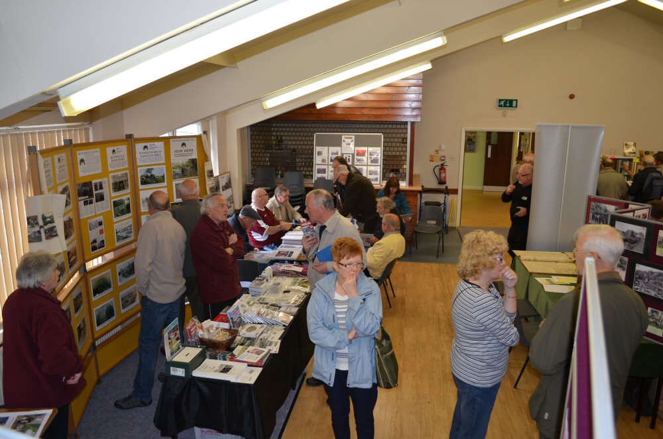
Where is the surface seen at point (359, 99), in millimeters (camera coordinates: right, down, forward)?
(644, -2751, 11133)

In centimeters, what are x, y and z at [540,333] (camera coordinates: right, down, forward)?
(120, 66, 280)

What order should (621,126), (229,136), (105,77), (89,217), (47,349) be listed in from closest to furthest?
(105,77) → (47,349) → (89,217) → (229,136) → (621,126)

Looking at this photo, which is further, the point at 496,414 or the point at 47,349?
the point at 496,414

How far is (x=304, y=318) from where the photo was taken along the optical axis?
181 inches

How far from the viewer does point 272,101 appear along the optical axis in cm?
666

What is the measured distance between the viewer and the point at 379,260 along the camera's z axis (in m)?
6.14

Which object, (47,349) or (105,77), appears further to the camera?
(47,349)

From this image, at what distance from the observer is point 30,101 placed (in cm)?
237

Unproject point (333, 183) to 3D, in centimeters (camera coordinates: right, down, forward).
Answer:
(5, -74, 992)

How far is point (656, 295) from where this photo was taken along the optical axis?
416 centimetres

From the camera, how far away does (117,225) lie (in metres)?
5.24

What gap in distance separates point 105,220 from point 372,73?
5.19m

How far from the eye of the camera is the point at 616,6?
11.4m

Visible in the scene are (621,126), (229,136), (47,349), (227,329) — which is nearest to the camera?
(47,349)

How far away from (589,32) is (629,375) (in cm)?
1019

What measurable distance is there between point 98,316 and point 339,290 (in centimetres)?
300

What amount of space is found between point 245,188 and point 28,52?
9.22 meters

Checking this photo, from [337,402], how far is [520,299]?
305 cm

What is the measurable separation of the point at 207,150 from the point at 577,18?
30.8ft

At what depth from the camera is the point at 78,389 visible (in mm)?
3369

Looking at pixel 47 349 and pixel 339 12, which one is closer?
pixel 47 349

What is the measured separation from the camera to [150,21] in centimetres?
220
